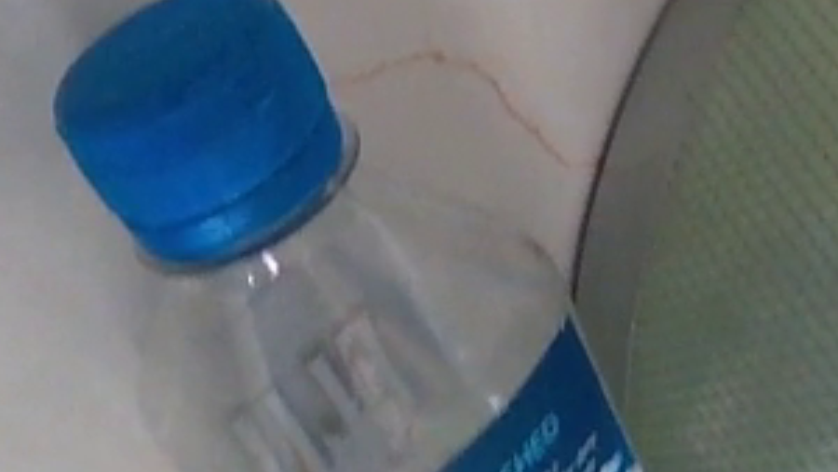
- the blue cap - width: 3cm
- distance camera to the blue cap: 12cm
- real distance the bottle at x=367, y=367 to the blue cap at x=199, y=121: 4cm
